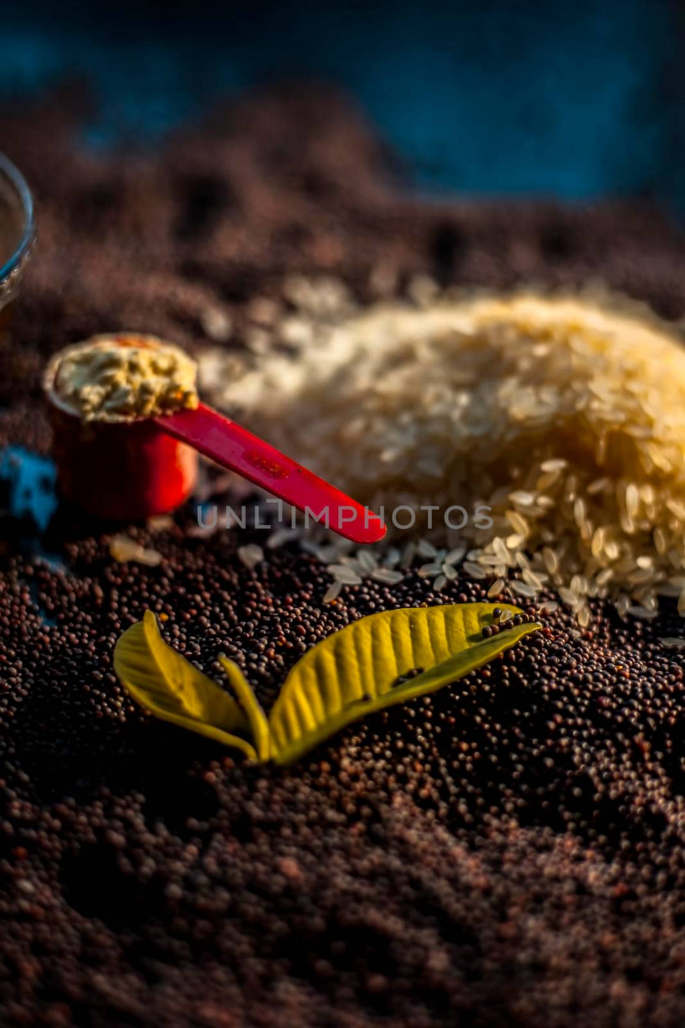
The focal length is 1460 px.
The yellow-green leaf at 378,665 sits 31.9 cm from the camera.
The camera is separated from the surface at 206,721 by 31.3 cm.
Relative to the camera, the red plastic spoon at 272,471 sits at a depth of 35.3 cm.
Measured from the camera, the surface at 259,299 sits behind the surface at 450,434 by 10.8 cm.
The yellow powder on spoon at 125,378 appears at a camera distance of 36.1 cm.
